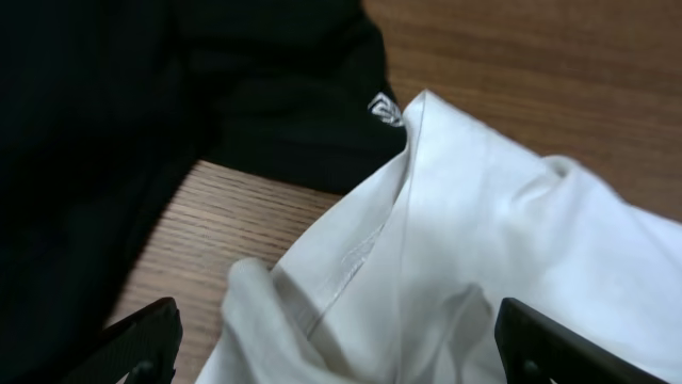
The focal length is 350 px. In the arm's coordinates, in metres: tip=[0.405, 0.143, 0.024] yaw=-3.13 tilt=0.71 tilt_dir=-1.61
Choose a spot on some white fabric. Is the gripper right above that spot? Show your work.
White fabric: pixel (480, 223)
Spot straight below the gripper: (334, 308)
Offset right in the picture ~ 0.051 m
Offset up in the picture ~ 0.029 m
Picture right, in the arm's axes = (cos(yaw), sin(yaw)) = (cos(-3.13), sin(-3.13)) = (-1.000, -0.012)
Picture up, in the arm's axes = (-sin(yaw), cos(yaw)) = (0.012, -1.000)
Move = offset right * picture right + offset up * picture up = 0.051 * (-1.000, -0.012) + 0.029 * (0.012, -1.000) = (-0.051, -0.030) m
Goal = tip + move = (0.405, 0.143) + (-0.051, -0.030) = (0.354, 0.113) m
Length of the move = sqrt((-0.051)**2 + (-0.030)**2) = 0.059 m
Lined up (within 0.02 m)? 0.059 >= 0.02, so no
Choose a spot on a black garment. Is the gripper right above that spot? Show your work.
Black garment: pixel (150, 83)
Spot straight below the gripper: (334, 308)
Offset right in the picture ~ -0.063 m
Offset up in the picture ~ 0.073 m
Picture right, in the arm's axes = (cos(yaw), sin(yaw)) = (cos(-3.13), sin(-3.13)) = (-1.000, -0.012)
Picture up, in the arm's axes = (-sin(yaw), cos(yaw)) = (0.012, -1.000)
Move = offset right * picture right + offset up * picture up = -0.063 * (-1.000, -0.012) + 0.073 * (0.012, -1.000) = (0.064, -0.072) m
Goal = tip + move = (0.405, 0.143) + (0.064, -0.072) = (0.469, 0.071) m
Length of the move = sqrt(0.064**2 + (-0.072)**2) = 0.096 m
Lined up (within 0.02 m)? 0.096 >= 0.02, so no
